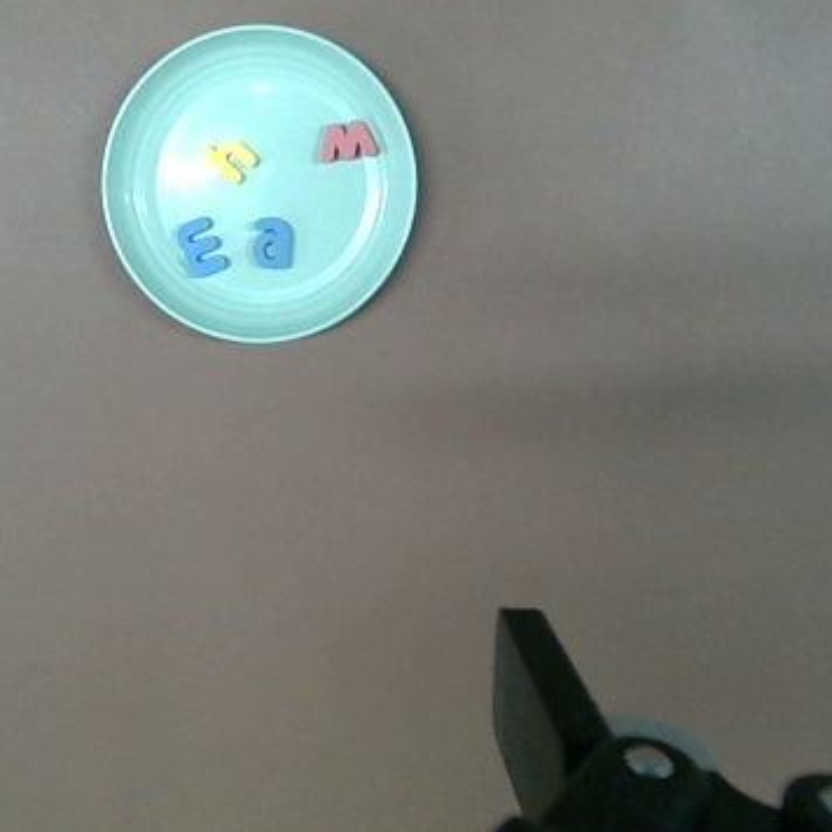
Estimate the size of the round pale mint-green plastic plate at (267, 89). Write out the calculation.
Physical span ≈ 19.9 cm
Edge pixels: (259, 26), (259, 342)
Span in the image = 342 - 26 = 316 px
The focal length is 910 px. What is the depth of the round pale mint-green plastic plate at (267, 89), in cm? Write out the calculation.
Depth = focal length · physical span / span in the image = 910 · 19.9 / 316 = 57.3 cm
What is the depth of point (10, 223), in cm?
60.6
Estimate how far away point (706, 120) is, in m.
0.582
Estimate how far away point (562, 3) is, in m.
0.577
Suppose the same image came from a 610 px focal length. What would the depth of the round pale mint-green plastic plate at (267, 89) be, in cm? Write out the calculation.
Depth = focal length · physical span / span in the image = 610 · 19.9 / 316 = 38.4 cm
